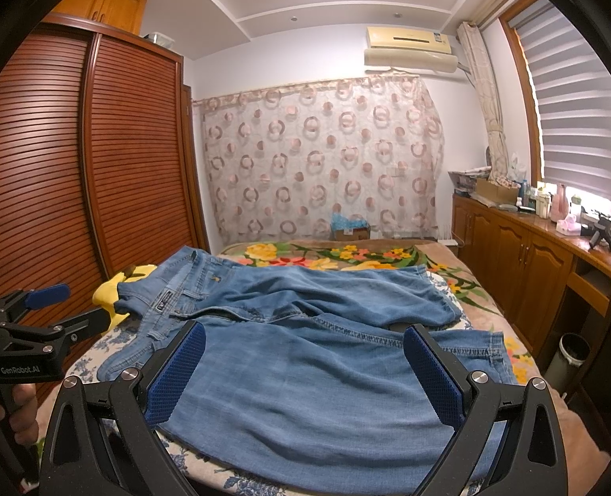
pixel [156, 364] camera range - 73 millimetres
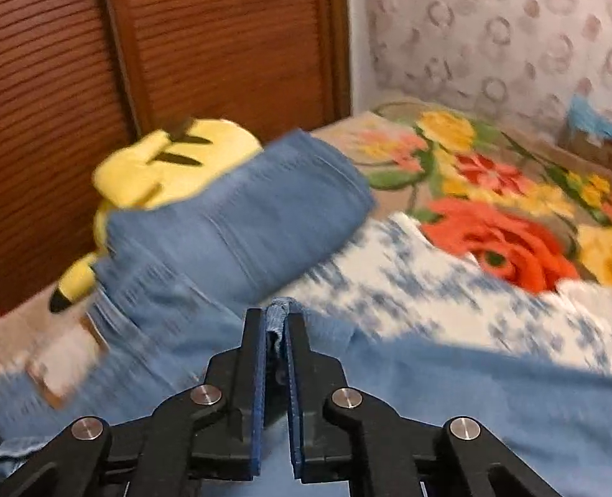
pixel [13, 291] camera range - 715 millimetres
